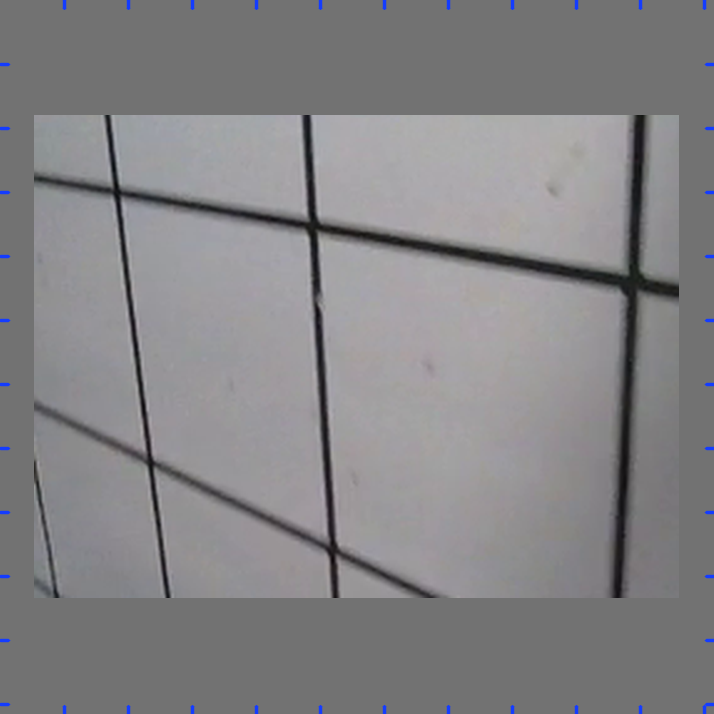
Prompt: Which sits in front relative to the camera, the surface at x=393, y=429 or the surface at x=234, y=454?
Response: The surface at x=393, y=429

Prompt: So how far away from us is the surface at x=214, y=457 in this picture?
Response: 0.338 m

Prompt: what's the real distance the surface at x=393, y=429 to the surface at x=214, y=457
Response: 0.092 m

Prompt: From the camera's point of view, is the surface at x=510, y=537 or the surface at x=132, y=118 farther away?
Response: The surface at x=132, y=118

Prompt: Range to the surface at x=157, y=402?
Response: 0.357 m

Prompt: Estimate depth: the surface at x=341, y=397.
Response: 0.280 m

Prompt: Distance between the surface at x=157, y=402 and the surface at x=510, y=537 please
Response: 0.158 m

